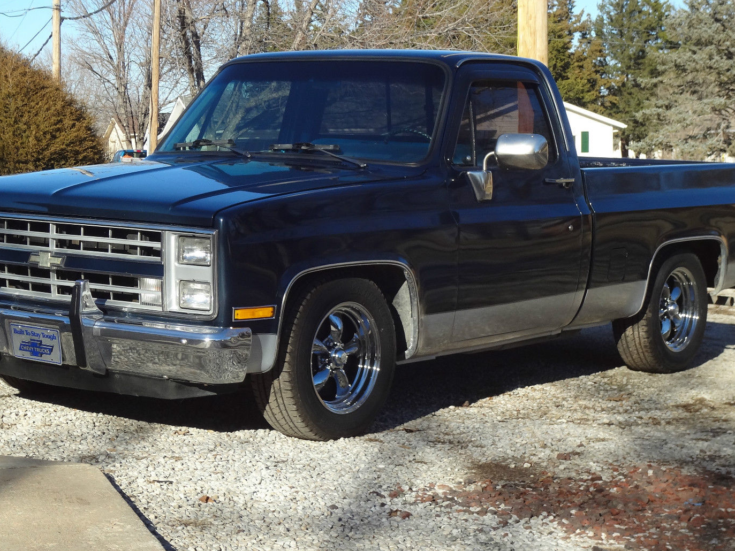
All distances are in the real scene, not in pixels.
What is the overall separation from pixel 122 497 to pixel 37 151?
36.8 feet

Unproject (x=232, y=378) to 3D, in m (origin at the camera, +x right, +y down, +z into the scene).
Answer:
(-0.59, 0.45, 4.73)

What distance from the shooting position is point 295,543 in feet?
13.3

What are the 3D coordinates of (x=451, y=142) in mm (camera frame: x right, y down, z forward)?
(456, -730, 5901)

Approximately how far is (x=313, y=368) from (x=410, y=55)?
1993 mm

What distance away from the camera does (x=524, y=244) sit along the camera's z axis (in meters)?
6.13

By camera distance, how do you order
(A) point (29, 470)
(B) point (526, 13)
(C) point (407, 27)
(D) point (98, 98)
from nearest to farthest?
1. (A) point (29, 470)
2. (B) point (526, 13)
3. (C) point (407, 27)
4. (D) point (98, 98)

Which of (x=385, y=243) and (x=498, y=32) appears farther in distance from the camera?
(x=498, y=32)

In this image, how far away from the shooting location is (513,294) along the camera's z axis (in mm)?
6117

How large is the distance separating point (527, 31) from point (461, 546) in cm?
842

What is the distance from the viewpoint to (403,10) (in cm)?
2803

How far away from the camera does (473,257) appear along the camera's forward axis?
5817mm

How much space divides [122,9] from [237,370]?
36.7 m

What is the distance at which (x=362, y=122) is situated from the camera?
5.98 metres

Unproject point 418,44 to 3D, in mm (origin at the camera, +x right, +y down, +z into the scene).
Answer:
(1270, -5766, 26922)

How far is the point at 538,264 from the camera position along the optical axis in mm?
6220

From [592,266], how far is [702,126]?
4491cm

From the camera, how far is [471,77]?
243 inches

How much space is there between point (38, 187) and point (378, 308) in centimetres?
176

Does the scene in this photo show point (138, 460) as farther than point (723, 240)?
No

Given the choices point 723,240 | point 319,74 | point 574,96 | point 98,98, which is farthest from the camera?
point 574,96

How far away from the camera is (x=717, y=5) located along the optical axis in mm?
49791

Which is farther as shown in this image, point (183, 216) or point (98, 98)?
point (98, 98)
